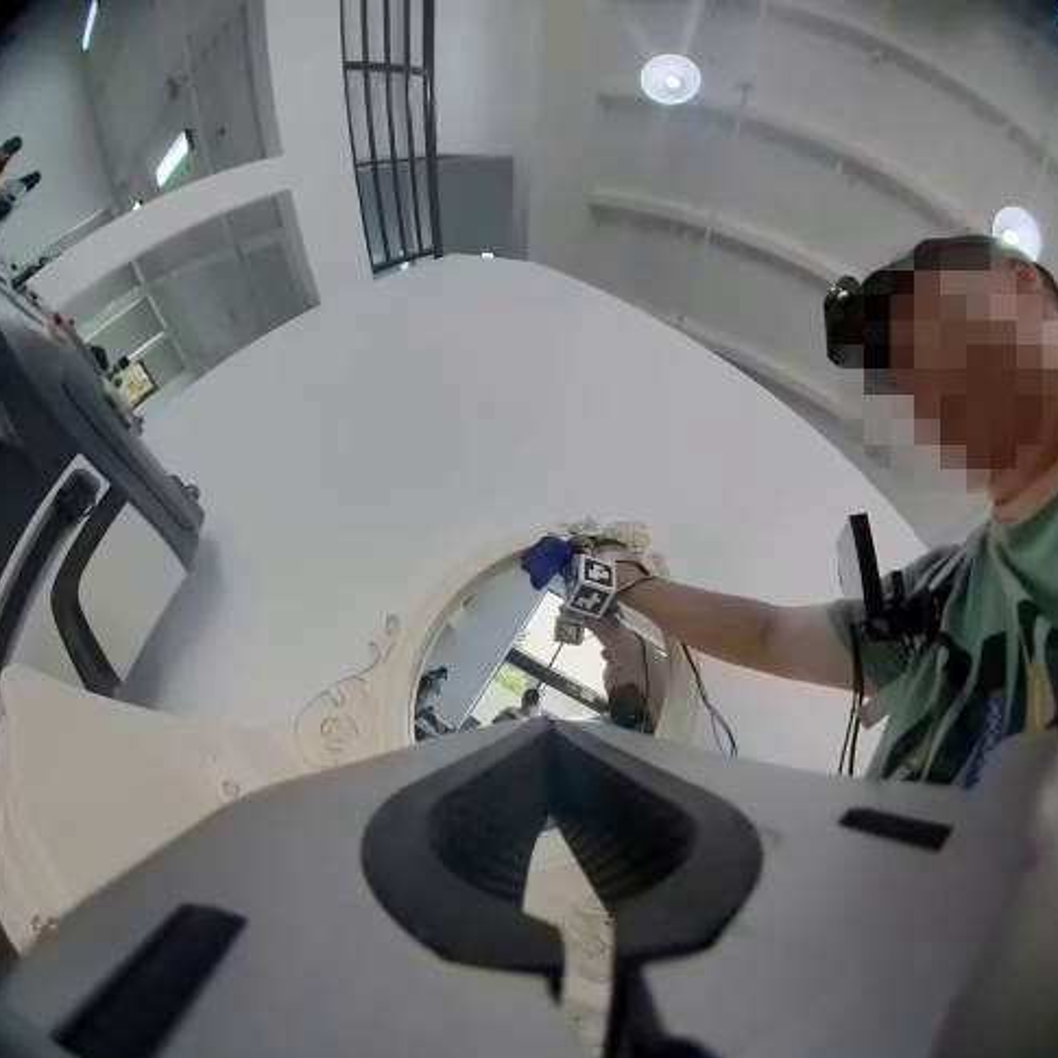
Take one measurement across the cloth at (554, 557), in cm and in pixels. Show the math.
True span ≈ 11.4 cm
Opposite edges: (527, 573), (577, 545)
Span in pixels = √((577 - 527)² + (573 - 545)²) = 57 px
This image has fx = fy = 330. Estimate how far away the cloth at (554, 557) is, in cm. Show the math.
Depth = focal length × true span / span in pixels = 330 × 11.4 / 57 = 66.0 cm
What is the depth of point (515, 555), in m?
0.687
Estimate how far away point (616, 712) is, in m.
0.582
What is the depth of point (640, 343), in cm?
134.4
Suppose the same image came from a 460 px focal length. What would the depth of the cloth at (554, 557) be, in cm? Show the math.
Depth = focal length × true span / span in pixels = 460 × 11.4 / 57 = 92.0 cm
